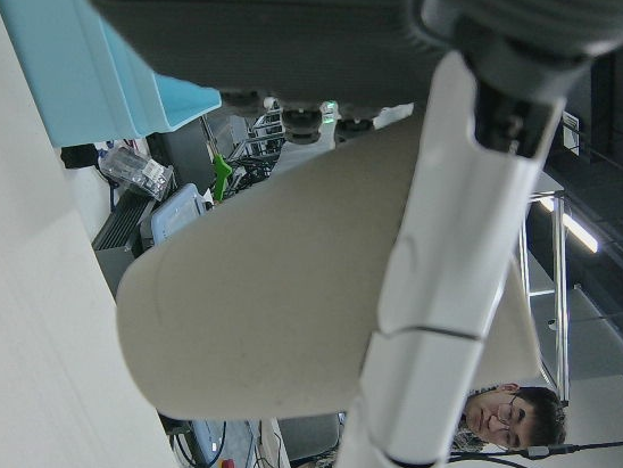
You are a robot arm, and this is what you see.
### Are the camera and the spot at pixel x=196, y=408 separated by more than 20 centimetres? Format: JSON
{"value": false}

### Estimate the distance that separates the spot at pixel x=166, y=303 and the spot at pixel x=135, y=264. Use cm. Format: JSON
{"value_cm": 2.1}

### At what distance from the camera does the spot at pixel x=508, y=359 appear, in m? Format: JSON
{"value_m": 0.112}

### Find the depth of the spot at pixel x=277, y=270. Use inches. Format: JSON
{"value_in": 4.6}

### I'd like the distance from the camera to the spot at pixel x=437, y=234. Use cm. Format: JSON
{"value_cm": 8.1}

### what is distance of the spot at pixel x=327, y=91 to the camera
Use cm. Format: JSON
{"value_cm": 9.1}

